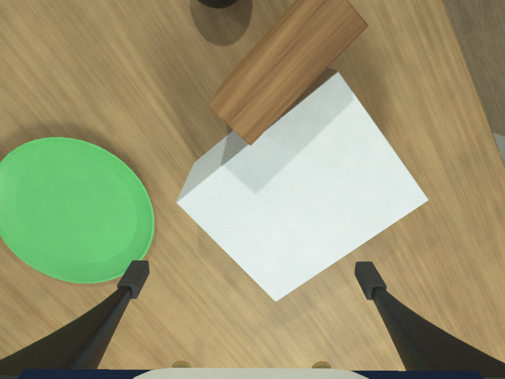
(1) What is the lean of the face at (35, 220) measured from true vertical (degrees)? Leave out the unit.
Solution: 90
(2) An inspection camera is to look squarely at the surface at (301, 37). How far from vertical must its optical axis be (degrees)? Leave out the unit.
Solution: 0
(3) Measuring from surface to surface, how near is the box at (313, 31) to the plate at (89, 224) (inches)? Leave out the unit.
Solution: 4.0
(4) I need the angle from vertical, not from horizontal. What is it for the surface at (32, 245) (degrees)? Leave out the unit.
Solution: 68
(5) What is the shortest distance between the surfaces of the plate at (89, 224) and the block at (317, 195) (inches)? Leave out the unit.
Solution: 1.7
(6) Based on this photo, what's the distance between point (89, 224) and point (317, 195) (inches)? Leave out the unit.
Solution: 8.2
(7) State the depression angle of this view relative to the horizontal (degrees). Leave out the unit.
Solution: 68
